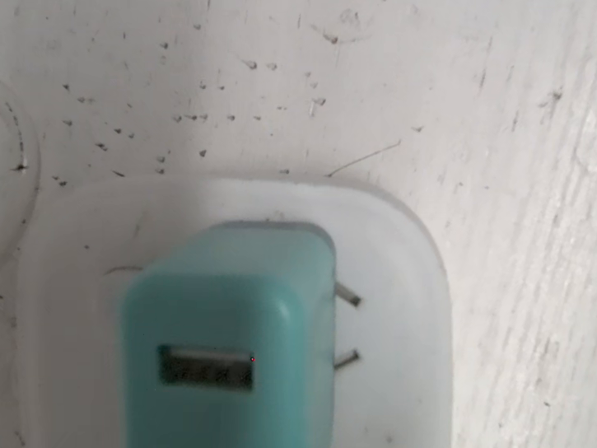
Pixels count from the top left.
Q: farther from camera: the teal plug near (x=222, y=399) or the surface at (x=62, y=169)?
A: the surface at (x=62, y=169)
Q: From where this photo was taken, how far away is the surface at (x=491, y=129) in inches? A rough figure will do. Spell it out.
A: five inches
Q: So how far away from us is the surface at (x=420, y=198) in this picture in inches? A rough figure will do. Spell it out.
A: five inches
